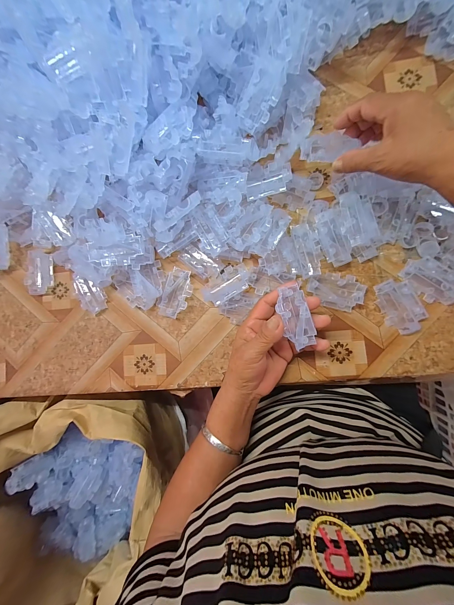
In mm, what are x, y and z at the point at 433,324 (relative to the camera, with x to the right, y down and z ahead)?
(257, 28, 296)

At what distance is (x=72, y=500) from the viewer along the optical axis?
44.1 centimetres

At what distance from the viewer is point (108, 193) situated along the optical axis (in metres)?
0.31

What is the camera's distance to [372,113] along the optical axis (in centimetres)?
23.5

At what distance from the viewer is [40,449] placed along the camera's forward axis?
1.412ft

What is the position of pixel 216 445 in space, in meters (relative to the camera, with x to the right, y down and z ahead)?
(-0.012, 0.168, 0.280)

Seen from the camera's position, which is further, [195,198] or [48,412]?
[48,412]

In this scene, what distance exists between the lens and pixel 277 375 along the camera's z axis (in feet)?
0.94

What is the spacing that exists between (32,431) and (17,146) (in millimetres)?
466

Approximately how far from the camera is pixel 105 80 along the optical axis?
26.6 cm

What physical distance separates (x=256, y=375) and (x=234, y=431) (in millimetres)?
79

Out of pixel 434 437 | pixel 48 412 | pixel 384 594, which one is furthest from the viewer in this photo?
pixel 48 412

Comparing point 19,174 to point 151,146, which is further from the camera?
point 19,174

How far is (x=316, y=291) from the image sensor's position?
31.4 centimetres

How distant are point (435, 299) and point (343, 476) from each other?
0.792ft

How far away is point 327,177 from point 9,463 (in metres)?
0.72

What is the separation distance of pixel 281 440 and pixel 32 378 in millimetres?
378

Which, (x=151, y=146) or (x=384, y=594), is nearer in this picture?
(x=384, y=594)

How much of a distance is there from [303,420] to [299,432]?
1.5 cm

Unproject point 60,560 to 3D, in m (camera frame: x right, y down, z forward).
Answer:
(-0.405, 0.630, 0.579)

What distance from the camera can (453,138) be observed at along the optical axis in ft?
0.65

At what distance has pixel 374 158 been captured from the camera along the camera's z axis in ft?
0.77

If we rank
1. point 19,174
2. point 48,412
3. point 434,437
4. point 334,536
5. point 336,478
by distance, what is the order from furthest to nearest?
point 48,412, point 19,174, point 434,437, point 336,478, point 334,536
